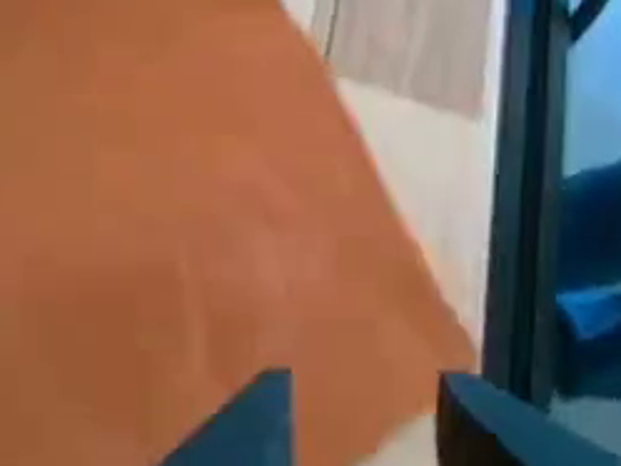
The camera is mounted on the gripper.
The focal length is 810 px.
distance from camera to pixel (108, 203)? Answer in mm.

152 mm.

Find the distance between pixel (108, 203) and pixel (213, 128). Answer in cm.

2.7 cm.

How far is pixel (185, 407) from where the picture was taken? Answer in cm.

15.2 cm.

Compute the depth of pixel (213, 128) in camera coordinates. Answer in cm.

16.5 cm.

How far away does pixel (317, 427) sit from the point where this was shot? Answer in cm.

16.3 cm.

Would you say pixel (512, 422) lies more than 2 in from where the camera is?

Yes.

